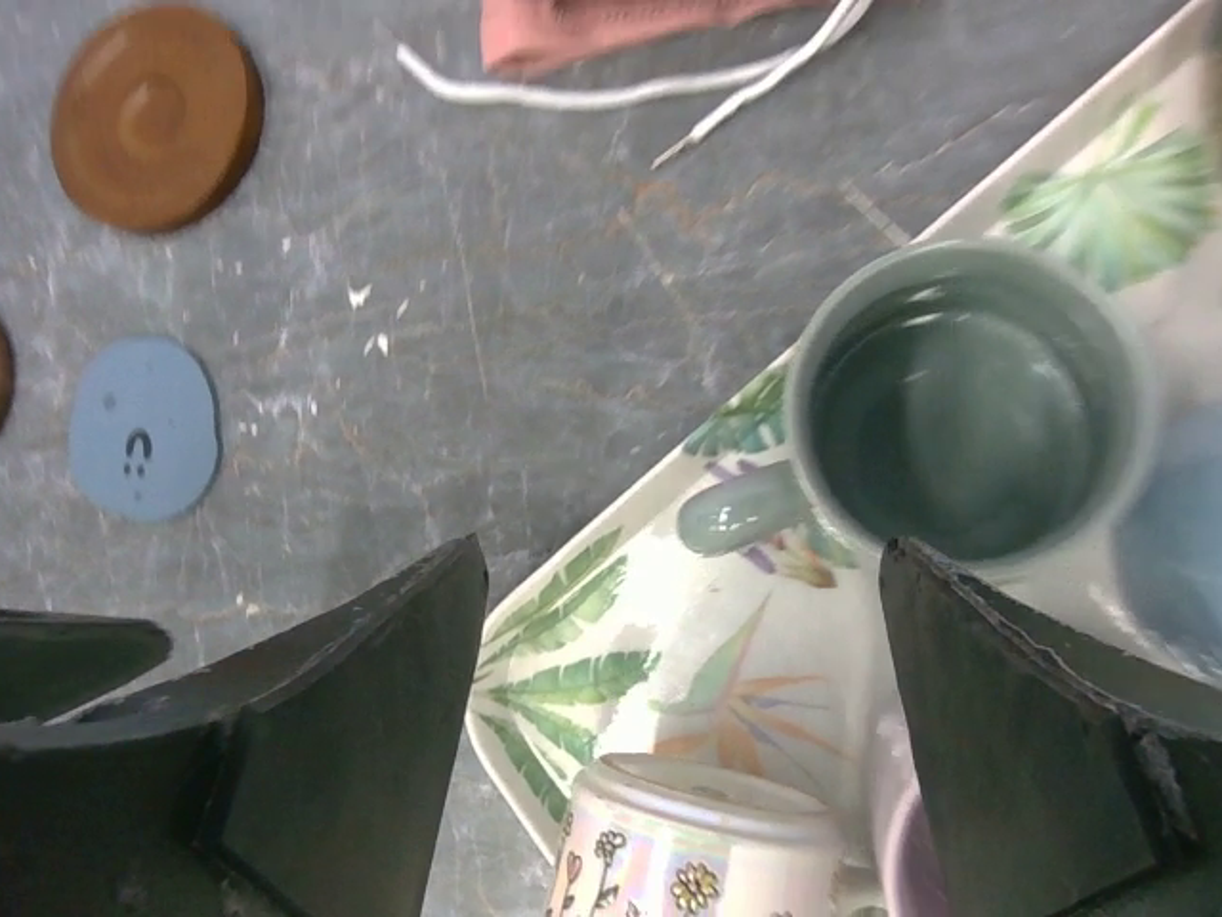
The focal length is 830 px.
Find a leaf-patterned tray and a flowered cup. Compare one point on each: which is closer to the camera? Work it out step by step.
Leaf-patterned tray: at (667, 650), depth ~ 30.9 cm
Flowered cup: at (695, 841), depth ~ 21.6 cm
Comparison: 21.6 < 30.9
Answer: flowered cup
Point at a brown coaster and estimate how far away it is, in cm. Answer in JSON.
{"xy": [161, 100], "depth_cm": 37.8}
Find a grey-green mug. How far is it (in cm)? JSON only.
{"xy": [970, 390], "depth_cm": 28.4}
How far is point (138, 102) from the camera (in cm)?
38.1
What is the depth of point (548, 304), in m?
0.34
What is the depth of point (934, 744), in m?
0.12
